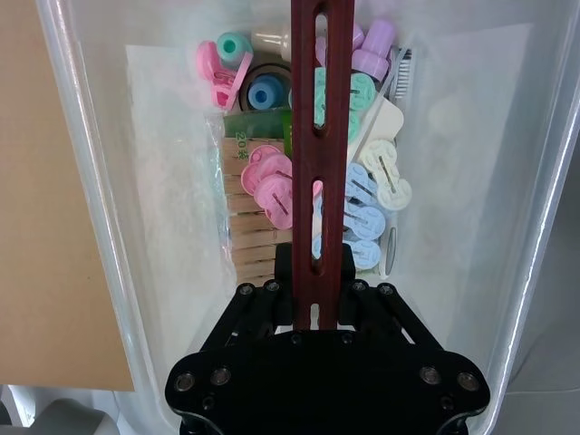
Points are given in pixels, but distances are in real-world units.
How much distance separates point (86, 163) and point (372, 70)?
0.20m

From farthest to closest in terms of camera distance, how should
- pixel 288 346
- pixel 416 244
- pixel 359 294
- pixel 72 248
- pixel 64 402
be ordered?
pixel 64 402 > pixel 72 248 > pixel 416 244 > pixel 359 294 > pixel 288 346

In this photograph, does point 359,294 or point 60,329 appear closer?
point 359,294

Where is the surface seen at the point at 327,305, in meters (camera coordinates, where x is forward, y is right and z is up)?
(0.154, 0.017, -0.038)

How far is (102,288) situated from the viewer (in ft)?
1.33

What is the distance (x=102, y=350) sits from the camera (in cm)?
44.0

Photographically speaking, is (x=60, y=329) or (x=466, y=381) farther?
(x=60, y=329)

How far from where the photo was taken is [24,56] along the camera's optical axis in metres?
0.31

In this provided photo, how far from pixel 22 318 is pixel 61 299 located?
0.205 feet

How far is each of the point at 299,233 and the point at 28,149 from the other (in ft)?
1.09

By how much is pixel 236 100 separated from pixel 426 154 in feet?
0.51

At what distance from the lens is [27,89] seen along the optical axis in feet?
1.06

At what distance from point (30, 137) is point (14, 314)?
22.7 cm

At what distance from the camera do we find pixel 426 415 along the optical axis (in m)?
0.10

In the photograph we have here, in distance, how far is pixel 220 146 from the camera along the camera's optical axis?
27.2 centimetres

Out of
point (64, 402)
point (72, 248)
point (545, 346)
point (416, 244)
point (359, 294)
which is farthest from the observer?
point (545, 346)

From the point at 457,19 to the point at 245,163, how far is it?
0.18 meters

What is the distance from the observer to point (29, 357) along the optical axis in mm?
449

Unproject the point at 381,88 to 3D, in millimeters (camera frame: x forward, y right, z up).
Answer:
(262, 69, 96)

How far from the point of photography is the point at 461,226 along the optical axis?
0.29 metres

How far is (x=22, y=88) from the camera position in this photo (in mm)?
322

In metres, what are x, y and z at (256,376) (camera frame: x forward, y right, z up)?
(0.109, -0.010, -0.049)

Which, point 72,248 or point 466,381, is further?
point 72,248
